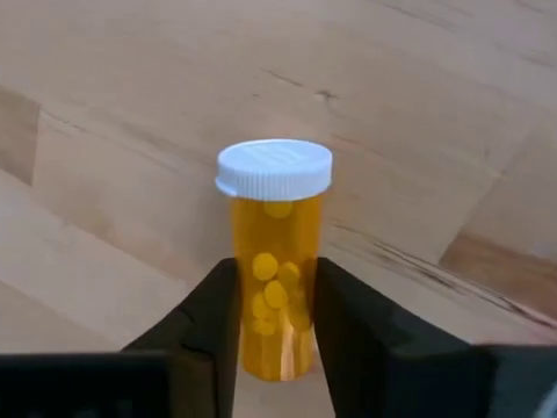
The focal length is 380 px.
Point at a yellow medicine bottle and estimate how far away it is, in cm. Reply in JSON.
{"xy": [274, 175], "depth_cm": 8.4}
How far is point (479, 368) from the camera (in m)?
0.04
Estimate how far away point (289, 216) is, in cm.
8.9
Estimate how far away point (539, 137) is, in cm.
7.8
